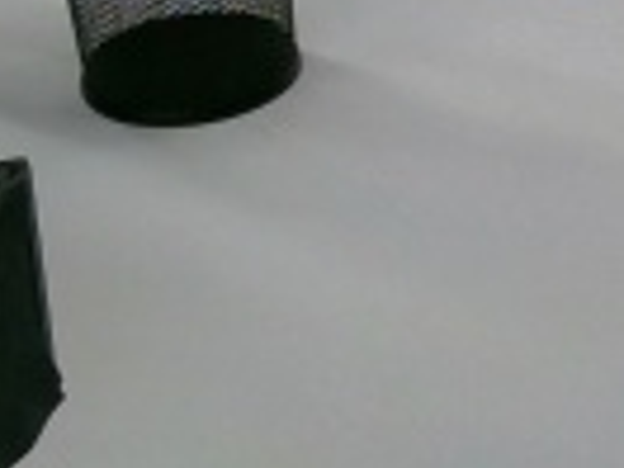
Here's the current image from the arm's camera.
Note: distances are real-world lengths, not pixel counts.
Give an estimate of the distance between the point at (404, 172) and the point at (271, 2). No need to be exact.

8 cm

How far away does the point at (54, 238) sit from the point where this was shot? No need to be exact.

32 cm

Tell me the distance from the viewpoint to the point at (271, 2). No need to be exact.

36 cm

Compute the depth of the point at (541, 314) in camera coordinates. No need to be exact.

27 cm

What's the distance from my viewpoint to the point at (115, 276)? No need to be exact.

30 cm

Is it the point at (550, 276) or the point at (489, 7) that's farther from the camera?

the point at (489, 7)

